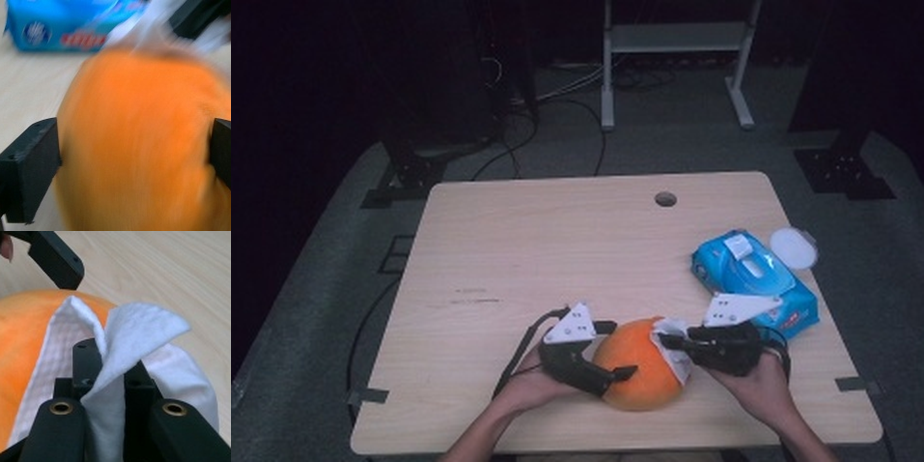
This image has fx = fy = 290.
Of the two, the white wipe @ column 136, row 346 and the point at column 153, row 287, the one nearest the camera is the white wipe @ column 136, row 346.
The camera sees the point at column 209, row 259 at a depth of 13.2 inches.
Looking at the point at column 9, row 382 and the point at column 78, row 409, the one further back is the point at column 9, row 382.
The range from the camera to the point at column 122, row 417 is 3.0 inches.
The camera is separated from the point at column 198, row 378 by 3.7 inches.
